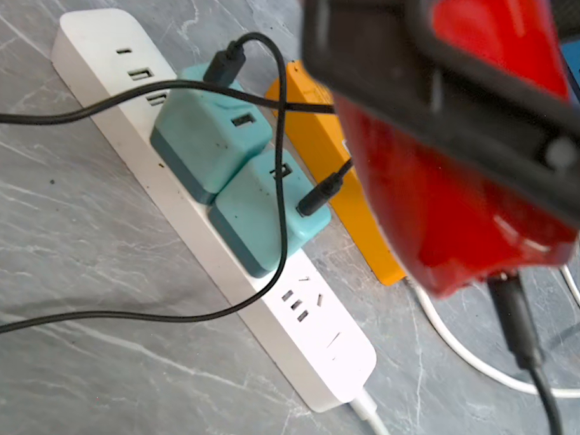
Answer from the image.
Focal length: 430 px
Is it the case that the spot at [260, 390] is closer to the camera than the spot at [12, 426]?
No

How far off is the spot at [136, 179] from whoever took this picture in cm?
Somewhere near 23.7 cm.

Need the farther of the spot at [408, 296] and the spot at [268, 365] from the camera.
Looks like the spot at [408, 296].

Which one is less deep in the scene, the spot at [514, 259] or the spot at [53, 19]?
Closer: the spot at [514, 259]

